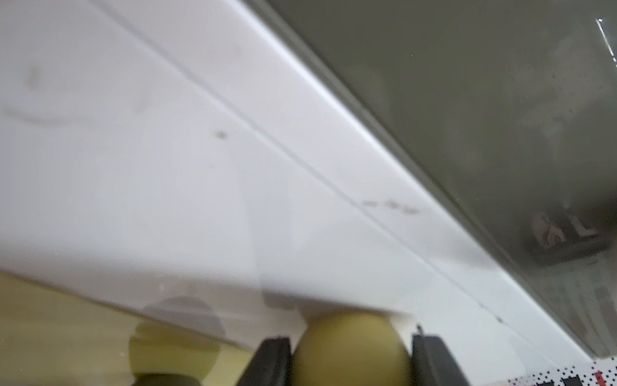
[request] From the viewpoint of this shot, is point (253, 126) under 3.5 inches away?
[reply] yes
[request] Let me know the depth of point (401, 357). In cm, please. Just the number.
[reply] 9.2
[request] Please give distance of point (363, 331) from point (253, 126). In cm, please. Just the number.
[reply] 5.9
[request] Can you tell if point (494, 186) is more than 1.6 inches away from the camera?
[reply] yes
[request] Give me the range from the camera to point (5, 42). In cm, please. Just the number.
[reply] 4.1
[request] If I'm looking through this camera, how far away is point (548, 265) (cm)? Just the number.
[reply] 8.0
